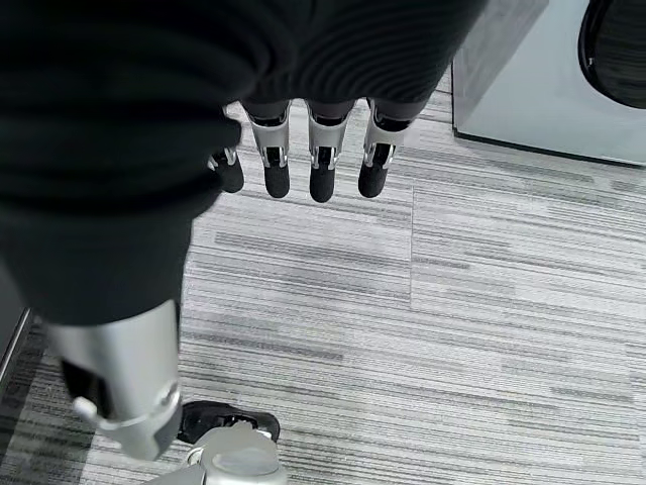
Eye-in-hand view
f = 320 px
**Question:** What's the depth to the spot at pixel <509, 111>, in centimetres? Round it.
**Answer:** about 70cm

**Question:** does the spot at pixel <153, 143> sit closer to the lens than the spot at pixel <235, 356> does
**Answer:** yes

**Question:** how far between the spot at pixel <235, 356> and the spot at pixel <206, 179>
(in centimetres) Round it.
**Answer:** about 58cm

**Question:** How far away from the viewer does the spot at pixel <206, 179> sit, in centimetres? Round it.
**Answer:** about 6cm

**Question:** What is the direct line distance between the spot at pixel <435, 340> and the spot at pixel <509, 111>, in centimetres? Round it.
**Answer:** about 52cm

